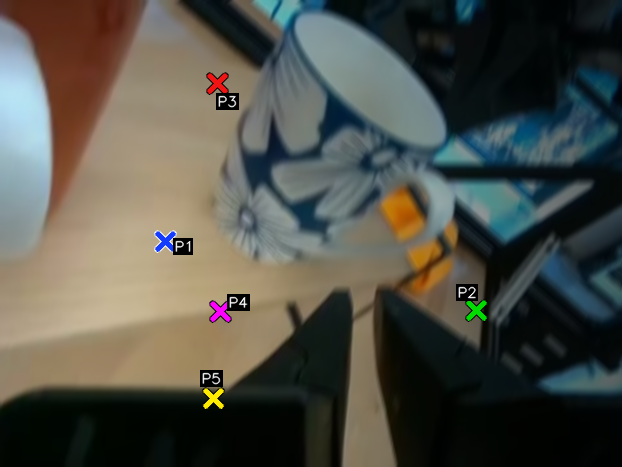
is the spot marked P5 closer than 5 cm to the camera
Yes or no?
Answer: Yes
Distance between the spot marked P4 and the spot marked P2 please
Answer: 47.6 cm
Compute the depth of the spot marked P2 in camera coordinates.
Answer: 58.0 cm
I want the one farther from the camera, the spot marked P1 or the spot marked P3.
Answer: The spot marked P3
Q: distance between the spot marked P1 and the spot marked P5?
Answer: 17.8 cm
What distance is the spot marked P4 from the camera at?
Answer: 19.7 cm
